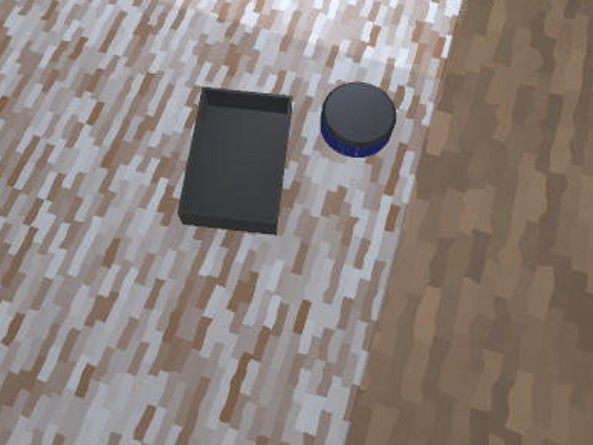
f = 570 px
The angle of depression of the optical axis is 70°.
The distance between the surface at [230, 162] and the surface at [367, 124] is 16.2 cm.
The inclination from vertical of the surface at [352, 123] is 90°.
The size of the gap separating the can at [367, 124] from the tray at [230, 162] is 3.5 cm.
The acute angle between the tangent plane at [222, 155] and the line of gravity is 90°.
